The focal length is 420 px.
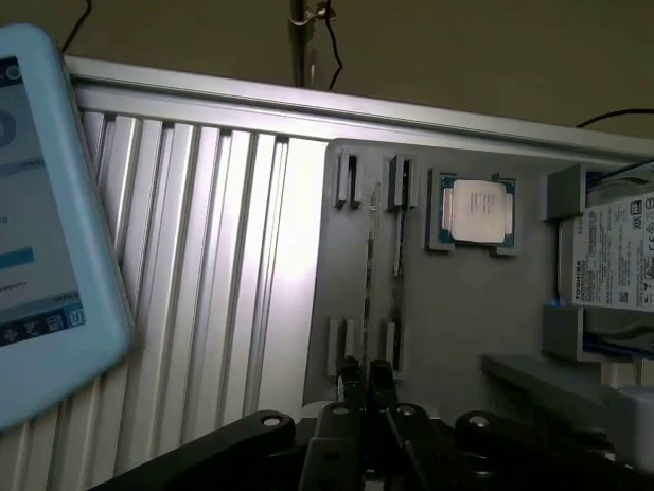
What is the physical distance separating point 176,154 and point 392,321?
0.187 meters

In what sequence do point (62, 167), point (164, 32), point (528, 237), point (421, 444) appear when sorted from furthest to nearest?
point (164, 32)
point (528, 237)
point (62, 167)
point (421, 444)

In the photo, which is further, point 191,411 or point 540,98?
point 540,98

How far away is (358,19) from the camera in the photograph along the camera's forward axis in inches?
47.76

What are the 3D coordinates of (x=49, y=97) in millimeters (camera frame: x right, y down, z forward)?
(-163, -87, 244)

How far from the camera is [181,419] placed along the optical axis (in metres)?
0.271

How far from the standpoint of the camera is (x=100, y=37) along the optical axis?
1129mm

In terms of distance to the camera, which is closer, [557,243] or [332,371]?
[332,371]

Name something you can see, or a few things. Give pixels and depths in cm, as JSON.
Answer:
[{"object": "square silver processor", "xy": [479, 212], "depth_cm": 28.1}, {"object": "ram", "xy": [370, 272], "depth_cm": 28.5}, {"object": "ribbed table", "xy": [202, 269], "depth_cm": 28.5}, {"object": "light-blue tablet", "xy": [38, 205], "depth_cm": 24.4}, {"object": "grey holder tray", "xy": [458, 313], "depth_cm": 28.6}, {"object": "hard drive", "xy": [626, 255], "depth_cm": 22.6}]

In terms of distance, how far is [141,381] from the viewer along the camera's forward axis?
0.273 metres

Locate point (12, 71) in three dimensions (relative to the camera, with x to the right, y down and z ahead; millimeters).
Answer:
(-184, -102, 244)

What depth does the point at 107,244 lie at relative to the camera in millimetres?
251

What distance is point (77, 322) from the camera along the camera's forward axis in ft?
0.792

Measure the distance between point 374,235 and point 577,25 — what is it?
4.624 feet

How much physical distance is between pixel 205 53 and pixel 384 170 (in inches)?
41.27

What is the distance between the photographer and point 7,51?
0.243m

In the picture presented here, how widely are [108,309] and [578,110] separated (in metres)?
1.404

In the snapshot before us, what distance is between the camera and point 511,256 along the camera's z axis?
29.3 centimetres
